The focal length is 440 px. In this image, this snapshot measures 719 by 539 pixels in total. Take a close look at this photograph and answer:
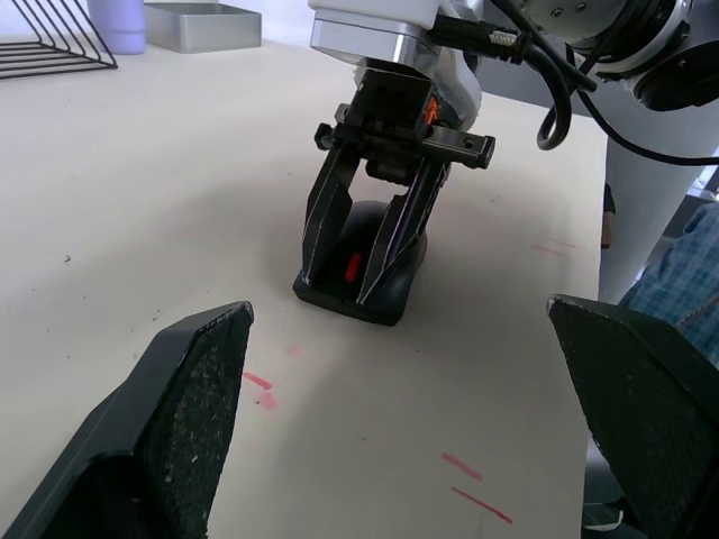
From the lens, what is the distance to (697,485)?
0.06 metres

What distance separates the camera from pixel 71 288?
20.8 cm

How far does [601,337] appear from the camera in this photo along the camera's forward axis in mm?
81

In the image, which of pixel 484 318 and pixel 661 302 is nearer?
pixel 484 318

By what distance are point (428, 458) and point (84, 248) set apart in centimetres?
20.5

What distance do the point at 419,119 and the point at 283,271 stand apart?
0.344ft

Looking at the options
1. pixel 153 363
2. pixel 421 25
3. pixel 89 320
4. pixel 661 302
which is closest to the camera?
pixel 153 363

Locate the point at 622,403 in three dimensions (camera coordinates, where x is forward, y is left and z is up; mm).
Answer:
(75, -45, -23)

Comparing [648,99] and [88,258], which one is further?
[648,99]

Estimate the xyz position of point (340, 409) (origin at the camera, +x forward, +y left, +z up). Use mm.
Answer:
(171, 8, -55)

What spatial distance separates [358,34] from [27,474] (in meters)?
0.18

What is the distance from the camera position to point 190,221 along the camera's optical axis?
10.57 inches

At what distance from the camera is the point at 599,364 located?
8.2cm

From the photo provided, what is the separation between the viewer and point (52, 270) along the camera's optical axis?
217mm

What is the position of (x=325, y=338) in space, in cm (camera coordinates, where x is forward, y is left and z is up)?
(20.1, 1.7, -3.2)

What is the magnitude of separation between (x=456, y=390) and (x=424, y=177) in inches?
3.84

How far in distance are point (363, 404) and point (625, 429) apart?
11.2 centimetres

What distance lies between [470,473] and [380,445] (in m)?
0.03

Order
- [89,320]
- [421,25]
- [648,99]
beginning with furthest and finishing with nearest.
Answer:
[648,99] > [89,320] > [421,25]

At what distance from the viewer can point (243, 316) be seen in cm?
10.0

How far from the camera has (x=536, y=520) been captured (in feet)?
0.48

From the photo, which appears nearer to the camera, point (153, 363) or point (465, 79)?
point (153, 363)

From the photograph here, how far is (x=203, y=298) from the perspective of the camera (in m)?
0.21
